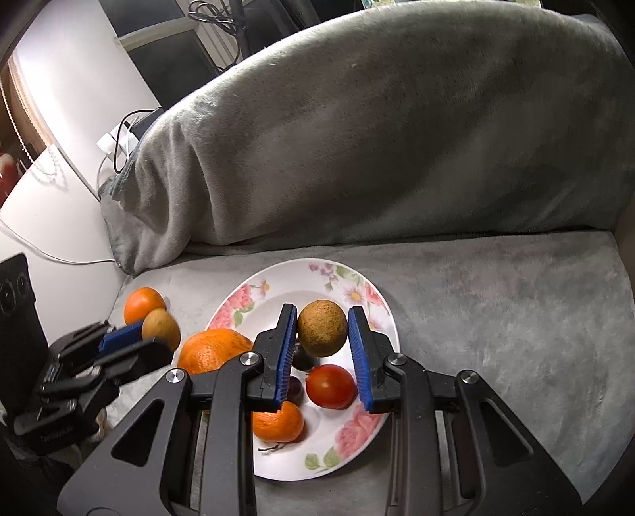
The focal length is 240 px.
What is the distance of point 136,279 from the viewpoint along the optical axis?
0.425 meters

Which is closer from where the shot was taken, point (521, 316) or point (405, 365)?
point (405, 365)

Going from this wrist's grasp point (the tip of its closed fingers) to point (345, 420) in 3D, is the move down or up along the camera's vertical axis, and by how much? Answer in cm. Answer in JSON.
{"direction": "down", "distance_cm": 7.1}

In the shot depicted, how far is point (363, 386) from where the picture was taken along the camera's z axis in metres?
0.074

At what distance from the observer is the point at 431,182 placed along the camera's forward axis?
0.550ft

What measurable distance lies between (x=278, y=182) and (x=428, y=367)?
185 mm

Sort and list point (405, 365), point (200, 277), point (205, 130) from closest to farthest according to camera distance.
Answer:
point (405, 365)
point (205, 130)
point (200, 277)

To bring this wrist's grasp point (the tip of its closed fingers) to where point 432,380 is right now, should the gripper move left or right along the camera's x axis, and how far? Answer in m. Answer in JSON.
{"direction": "right", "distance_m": 0.038}

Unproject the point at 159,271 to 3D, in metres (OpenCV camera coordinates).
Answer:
(-0.303, 0.039, 0.389)

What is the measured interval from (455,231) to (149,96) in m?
0.777

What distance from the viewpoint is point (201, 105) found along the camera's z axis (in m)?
0.161

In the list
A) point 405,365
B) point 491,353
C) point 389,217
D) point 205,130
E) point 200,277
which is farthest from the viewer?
point 200,277

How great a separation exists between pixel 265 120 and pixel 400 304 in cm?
17.5

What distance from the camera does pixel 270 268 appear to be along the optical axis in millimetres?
223

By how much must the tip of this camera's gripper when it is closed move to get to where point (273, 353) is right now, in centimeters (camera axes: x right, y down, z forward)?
(-1.8, 0.1, -4.7)

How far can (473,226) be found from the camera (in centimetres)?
18.1

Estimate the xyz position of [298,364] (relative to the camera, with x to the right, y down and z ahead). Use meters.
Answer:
(-0.016, 0.084, 0.166)

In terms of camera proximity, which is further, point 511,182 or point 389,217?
point 389,217

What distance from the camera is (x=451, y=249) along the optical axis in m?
0.193

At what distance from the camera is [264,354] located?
3.28 inches

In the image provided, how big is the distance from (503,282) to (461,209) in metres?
0.068

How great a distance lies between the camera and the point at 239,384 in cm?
6.5

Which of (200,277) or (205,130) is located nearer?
(205,130)

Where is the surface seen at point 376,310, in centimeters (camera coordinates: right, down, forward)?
(3.8, 4.0, 15.8)

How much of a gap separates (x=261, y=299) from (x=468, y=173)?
205 millimetres

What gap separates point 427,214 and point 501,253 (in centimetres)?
7.5

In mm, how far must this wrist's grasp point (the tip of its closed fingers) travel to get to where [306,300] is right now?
78
